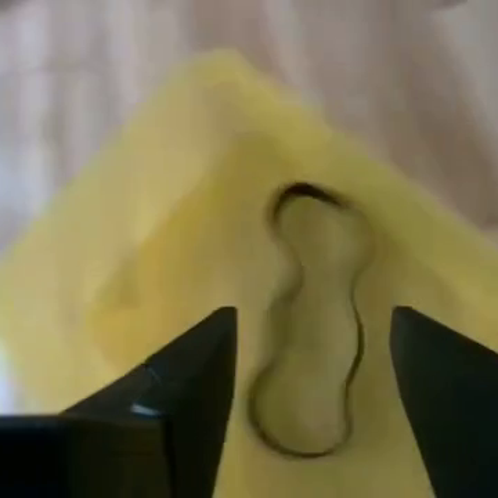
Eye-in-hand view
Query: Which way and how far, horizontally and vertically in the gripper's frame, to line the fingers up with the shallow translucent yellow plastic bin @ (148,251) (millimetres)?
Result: Move 96 mm left and 40 mm down.
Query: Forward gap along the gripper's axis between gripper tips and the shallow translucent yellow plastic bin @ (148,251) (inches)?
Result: Close to 7 in.
